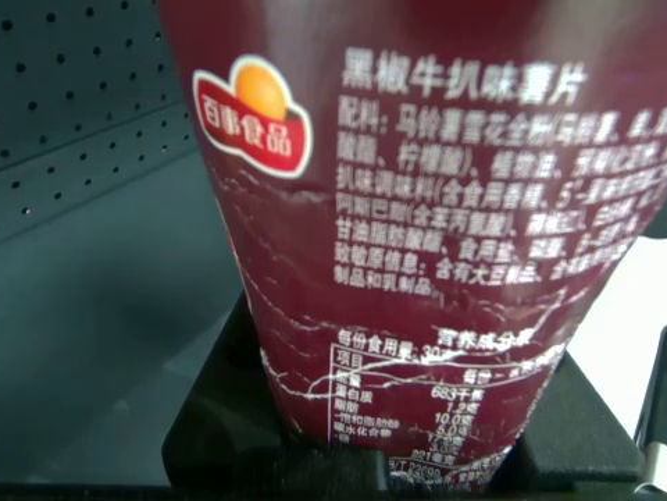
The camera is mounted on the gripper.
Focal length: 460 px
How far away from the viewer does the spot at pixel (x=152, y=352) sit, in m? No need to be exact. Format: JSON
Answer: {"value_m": 0.29}
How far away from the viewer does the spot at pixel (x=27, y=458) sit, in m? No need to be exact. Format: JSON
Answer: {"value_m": 0.24}
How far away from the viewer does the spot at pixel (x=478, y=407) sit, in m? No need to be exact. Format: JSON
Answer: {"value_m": 0.06}
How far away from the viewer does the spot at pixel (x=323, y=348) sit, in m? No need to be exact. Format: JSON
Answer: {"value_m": 0.06}
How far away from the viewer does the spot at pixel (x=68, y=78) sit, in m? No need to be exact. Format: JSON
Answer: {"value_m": 0.30}
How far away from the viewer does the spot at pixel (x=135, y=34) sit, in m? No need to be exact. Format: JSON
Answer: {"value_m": 0.33}
